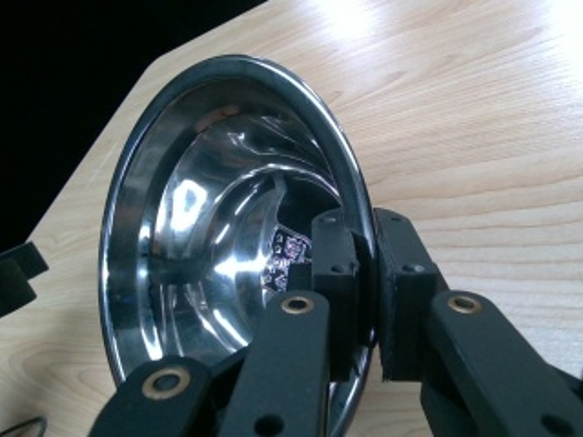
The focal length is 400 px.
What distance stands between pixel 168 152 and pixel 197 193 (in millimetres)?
20

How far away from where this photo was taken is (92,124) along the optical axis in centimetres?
111.2

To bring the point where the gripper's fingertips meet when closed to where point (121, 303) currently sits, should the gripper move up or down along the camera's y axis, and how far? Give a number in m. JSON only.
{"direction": "down", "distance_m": 0.025}

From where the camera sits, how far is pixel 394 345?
0.074 metres

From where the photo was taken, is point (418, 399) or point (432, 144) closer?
point (418, 399)

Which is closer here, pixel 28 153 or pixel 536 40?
pixel 536 40

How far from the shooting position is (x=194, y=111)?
0.451 ft

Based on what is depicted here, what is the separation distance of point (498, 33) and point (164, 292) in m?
0.237

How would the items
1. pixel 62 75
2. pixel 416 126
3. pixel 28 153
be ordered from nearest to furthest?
pixel 416 126
pixel 28 153
pixel 62 75

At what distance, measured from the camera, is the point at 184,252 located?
167 mm

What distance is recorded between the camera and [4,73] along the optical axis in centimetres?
95.8

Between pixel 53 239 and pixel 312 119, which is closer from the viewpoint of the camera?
pixel 312 119

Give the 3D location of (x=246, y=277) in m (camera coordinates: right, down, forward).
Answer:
(-0.017, 0.023, 0.154)

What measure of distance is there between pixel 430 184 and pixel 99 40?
47.66 inches

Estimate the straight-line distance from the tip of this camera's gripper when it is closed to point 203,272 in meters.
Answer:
0.078

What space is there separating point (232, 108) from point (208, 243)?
0.191 feet

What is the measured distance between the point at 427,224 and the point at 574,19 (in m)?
0.144

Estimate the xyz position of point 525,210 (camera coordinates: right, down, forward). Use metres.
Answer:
(0.100, -0.004, 0.161)

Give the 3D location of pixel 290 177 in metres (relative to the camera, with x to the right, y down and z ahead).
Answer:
(0.000, -0.015, 0.144)

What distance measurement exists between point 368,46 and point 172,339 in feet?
0.854

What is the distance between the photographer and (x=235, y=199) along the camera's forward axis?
15.9cm

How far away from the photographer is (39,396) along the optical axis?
0.299 meters

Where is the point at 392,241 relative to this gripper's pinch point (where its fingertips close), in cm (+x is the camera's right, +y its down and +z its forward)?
(0.3, -0.4, -2.8)

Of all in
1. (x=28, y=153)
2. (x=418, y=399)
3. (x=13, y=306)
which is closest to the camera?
(x=418, y=399)

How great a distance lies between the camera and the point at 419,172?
0.206 metres

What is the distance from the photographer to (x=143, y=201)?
0.528ft

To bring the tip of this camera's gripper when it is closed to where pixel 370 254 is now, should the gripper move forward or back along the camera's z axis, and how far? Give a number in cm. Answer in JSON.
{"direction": "back", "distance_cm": 2.7}
